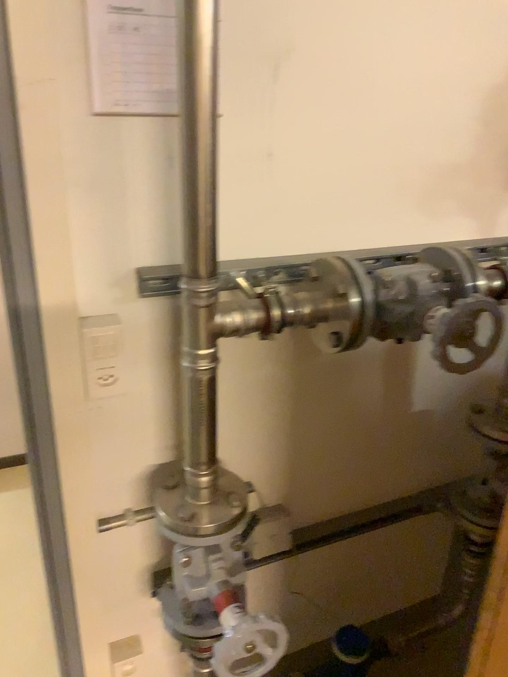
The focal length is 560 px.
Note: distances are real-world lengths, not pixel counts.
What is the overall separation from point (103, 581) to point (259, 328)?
0.69 metres

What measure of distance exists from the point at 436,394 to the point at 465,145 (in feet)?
1.99

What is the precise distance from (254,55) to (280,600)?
1.27 metres

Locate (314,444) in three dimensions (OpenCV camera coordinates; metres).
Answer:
(0.14, 0.26, 1.32)

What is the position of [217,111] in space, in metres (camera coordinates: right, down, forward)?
(-0.05, -0.30, 0.77)

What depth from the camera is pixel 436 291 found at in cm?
94

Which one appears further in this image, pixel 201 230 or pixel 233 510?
pixel 233 510

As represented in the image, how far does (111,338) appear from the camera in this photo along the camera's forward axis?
38.7 inches

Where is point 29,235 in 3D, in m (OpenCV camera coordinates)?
(-0.35, -0.15, 0.87)

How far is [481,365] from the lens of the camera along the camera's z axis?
1.43 m

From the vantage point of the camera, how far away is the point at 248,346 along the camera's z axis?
114cm

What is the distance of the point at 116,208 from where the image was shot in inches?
37.0

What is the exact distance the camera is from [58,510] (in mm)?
1067

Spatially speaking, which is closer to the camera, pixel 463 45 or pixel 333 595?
pixel 463 45

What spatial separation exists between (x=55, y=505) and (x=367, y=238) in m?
0.81

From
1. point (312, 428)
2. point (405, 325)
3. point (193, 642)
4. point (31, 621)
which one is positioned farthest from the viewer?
point (31, 621)

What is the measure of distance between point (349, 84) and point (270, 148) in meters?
0.19

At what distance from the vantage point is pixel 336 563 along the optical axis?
4.99 feet

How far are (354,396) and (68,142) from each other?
0.82 meters

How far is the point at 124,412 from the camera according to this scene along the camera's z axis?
1079mm

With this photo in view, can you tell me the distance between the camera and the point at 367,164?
1.10 meters

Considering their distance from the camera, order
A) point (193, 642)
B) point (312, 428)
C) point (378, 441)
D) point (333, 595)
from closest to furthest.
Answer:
1. point (193, 642)
2. point (312, 428)
3. point (378, 441)
4. point (333, 595)

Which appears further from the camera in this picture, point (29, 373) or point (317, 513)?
point (317, 513)
